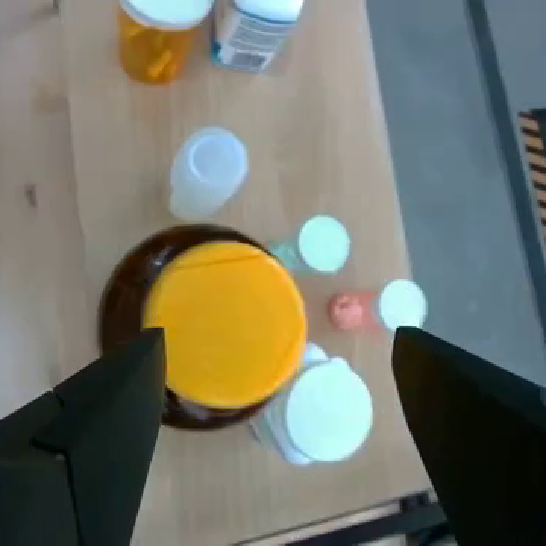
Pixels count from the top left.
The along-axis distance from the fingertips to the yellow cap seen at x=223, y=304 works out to 1.3 in.
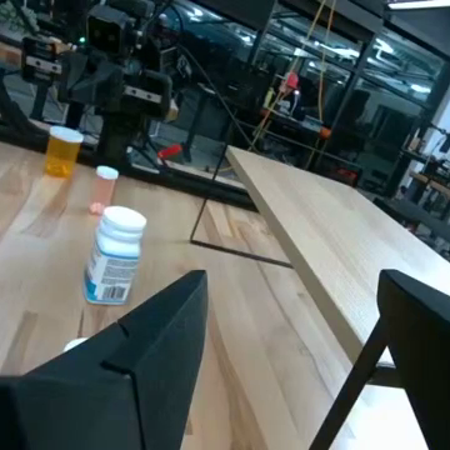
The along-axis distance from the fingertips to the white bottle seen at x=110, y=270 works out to 9.1 in.
